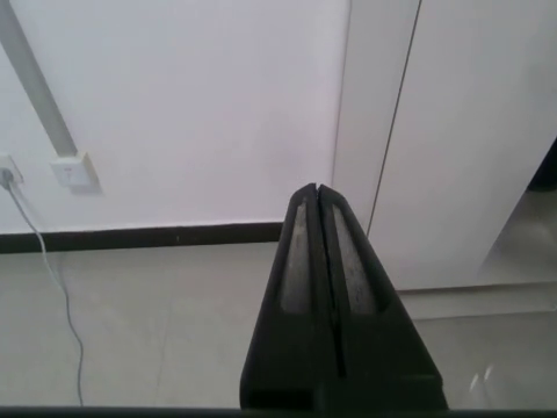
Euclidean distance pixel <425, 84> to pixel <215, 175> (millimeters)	565
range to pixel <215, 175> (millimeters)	930
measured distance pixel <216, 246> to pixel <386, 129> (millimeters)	661
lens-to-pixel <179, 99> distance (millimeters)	792
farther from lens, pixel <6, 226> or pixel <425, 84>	pixel <6, 226>
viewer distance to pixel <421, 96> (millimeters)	504
